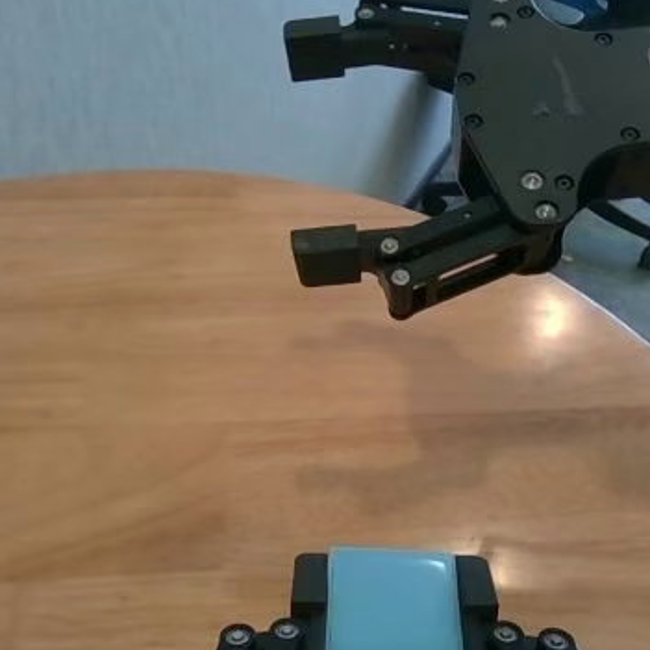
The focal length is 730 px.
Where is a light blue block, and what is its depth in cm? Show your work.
Position in the image: (393, 630)
Opposite edges: (326, 633), (459, 638)
Size in pixels = sqrt((459 - 326)^2 + (638 - 633)^2) = 133 px
Physical size ≈ 2.8 cm
Distance from the camera = focal length * physical size / size in pixels = 730 * 2.8 / 133 = 15.4 cm
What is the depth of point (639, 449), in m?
0.330
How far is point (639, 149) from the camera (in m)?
0.200
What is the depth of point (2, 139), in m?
0.566
